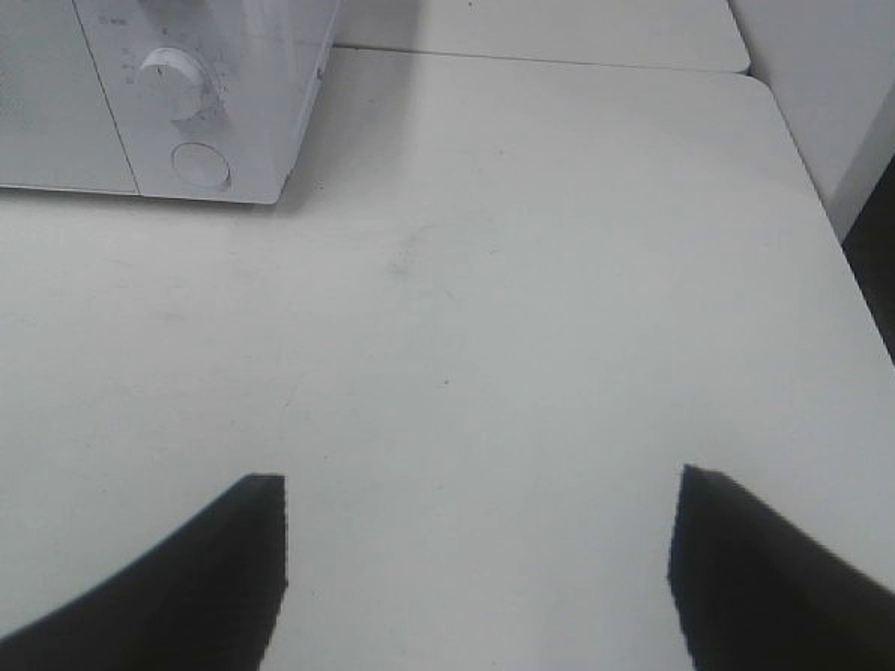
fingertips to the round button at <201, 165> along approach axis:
401 mm
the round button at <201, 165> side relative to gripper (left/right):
Left
